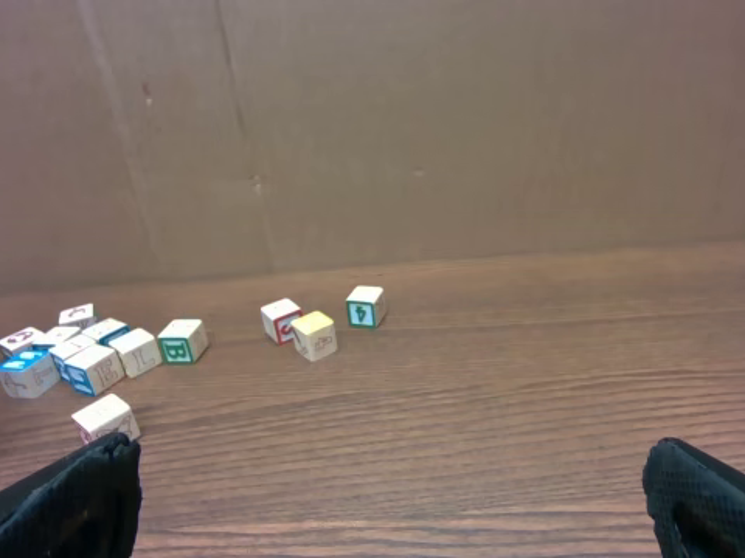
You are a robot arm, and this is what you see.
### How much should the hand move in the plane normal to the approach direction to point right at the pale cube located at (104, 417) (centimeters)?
left 21.8 cm, down 17.0 cm

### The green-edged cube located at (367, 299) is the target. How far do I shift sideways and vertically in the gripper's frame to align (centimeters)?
left 4.0 cm, down 15.3 cm

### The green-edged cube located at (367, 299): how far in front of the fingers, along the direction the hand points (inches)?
14.3 in

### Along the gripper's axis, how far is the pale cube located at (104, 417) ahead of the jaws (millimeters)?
211 mm

